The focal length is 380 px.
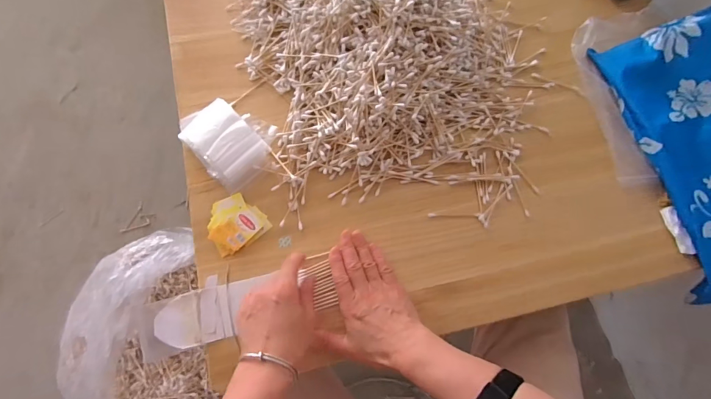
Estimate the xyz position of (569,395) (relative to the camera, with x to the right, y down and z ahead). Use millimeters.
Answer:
(249, 229, 446)

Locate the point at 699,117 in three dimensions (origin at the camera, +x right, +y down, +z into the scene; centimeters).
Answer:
(42.3, -10.1, 47.3)

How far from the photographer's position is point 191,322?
44.1 centimetres

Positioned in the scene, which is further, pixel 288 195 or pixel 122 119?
pixel 122 119

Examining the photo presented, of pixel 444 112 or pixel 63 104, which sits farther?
pixel 63 104

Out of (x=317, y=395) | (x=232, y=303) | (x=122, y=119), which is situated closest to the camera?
(x=232, y=303)

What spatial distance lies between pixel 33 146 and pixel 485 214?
3.790ft

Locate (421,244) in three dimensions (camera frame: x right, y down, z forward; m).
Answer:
(0.086, 0.058, 0.495)

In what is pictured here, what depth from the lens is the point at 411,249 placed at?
49.6 cm

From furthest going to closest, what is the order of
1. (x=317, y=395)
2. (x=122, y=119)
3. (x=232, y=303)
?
(x=122, y=119)
(x=317, y=395)
(x=232, y=303)

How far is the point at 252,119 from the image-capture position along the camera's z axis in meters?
0.523

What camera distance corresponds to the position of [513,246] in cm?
47.5

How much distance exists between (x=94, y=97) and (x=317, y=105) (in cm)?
87.7

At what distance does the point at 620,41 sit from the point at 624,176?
19.9 cm

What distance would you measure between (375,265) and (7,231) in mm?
1013

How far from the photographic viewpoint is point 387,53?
1.576ft

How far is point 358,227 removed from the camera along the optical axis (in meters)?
0.490

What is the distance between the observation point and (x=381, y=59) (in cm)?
47.8

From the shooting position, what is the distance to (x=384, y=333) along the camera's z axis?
16.12 inches

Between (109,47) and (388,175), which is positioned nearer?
(388,175)

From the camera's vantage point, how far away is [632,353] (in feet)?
2.348

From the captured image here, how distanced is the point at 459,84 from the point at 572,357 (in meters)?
0.373

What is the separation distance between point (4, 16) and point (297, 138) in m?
1.420
